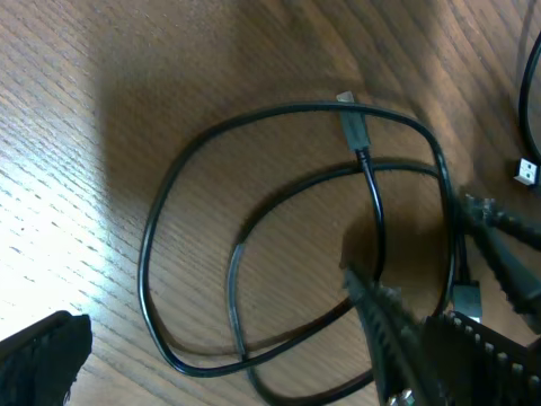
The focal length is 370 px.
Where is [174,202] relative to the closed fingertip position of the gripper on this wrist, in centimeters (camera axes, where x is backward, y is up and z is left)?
(-6.8, 3.4, 3.9)

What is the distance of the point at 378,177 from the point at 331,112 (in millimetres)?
44

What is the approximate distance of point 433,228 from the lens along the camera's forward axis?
0.212 meters

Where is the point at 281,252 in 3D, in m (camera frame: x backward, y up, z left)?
(-0.185, -0.025, -0.005)

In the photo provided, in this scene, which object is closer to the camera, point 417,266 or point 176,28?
point 176,28

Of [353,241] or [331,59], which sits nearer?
[331,59]

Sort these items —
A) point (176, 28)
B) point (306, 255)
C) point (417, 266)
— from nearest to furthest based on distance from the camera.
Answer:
point (176, 28) → point (306, 255) → point (417, 266)

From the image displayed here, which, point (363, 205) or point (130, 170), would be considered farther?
point (363, 205)

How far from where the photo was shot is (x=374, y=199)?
19.4 centimetres

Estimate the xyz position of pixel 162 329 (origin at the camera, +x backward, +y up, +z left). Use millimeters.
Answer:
(-176, -62, 53)

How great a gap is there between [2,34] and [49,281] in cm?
9.9

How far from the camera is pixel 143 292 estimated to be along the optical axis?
0.551ft

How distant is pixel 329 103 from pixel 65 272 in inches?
5.56

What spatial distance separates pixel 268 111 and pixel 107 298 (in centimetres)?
11.2

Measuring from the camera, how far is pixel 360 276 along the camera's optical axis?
175 mm

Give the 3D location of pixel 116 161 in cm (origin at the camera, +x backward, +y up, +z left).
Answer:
(-15.2, 1.7, 6.5)

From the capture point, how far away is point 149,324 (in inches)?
6.77

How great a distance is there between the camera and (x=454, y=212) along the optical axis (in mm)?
214

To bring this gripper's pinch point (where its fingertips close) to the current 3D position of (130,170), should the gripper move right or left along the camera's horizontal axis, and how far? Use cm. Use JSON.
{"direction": "left", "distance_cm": 5.6}

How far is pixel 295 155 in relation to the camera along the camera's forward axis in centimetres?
17.5

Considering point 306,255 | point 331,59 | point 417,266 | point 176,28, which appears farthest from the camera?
point 417,266

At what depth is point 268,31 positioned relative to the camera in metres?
0.157

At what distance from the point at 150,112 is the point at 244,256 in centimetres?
7.9

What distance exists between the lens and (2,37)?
129 millimetres

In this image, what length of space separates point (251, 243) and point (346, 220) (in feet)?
0.170

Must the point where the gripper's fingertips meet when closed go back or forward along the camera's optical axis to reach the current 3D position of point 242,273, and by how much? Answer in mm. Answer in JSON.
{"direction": "forward", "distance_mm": 87}

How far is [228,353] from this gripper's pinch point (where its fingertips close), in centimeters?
10.7
